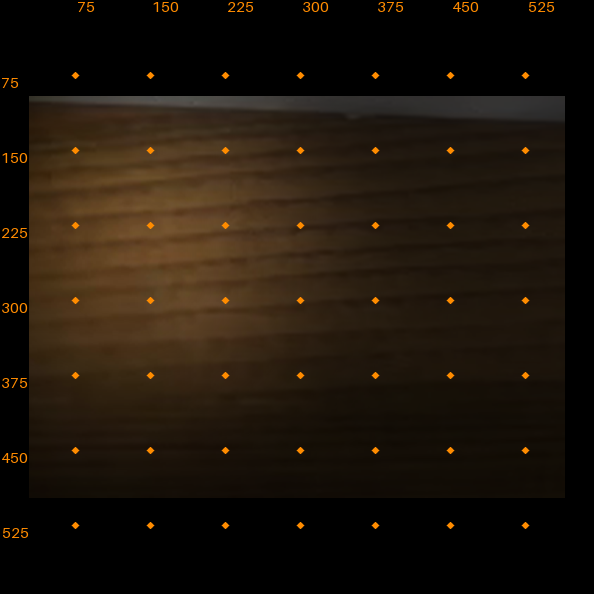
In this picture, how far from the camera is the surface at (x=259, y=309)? Looks like 237 mm.
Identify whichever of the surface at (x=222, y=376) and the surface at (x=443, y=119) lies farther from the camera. It's the surface at (x=443, y=119).
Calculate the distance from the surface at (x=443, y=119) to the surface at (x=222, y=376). Close to 107 mm.
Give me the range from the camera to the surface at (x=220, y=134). I'd estimate 257 mm.
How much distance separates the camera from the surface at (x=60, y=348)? I'd say 220 mm.
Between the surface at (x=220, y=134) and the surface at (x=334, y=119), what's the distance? It comes to 35 mm.
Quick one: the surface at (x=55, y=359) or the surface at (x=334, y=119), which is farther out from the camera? The surface at (x=334, y=119) is deeper.
